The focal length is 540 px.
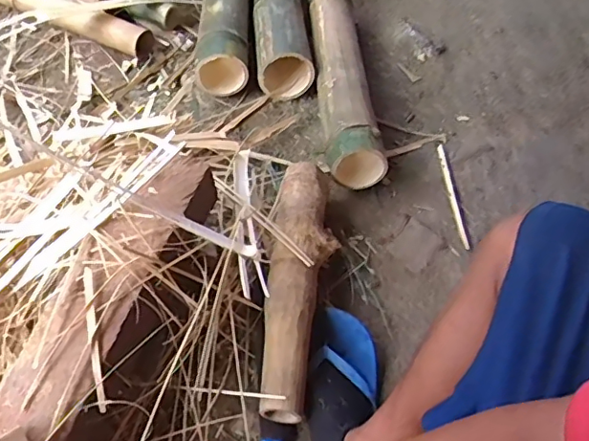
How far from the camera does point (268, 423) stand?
774 mm

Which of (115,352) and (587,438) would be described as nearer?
(587,438)

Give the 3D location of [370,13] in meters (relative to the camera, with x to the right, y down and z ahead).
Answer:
(0.209, -0.573, 1.486)

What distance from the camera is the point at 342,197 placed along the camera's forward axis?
1.032 meters

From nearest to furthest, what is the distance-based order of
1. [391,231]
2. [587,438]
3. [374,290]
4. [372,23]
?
1. [587,438]
2. [374,290]
3. [391,231]
4. [372,23]

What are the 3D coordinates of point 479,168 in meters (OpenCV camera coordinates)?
(0.371, -0.106, 1.121)

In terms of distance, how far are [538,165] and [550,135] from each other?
4.53 inches

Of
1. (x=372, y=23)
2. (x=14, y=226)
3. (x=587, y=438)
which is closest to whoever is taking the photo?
(x=587, y=438)

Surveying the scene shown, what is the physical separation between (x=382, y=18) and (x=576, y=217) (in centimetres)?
107.9

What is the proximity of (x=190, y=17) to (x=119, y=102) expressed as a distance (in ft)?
1.163

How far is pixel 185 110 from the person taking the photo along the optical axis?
1.156 meters

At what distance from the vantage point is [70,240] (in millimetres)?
732

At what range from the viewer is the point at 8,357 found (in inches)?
29.00

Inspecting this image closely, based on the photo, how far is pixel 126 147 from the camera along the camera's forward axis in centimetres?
99.2

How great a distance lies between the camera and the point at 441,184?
109.0 cm

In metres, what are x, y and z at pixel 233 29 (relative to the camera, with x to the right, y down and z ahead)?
(-0.134, -0.423, 1.158)

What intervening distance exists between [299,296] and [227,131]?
1.518 ft

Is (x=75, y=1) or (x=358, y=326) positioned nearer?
(x=358, y=326)

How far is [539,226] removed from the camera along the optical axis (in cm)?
53.6

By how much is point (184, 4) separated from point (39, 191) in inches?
28.62

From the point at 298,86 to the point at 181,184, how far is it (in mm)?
516

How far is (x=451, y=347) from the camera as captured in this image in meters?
0.588
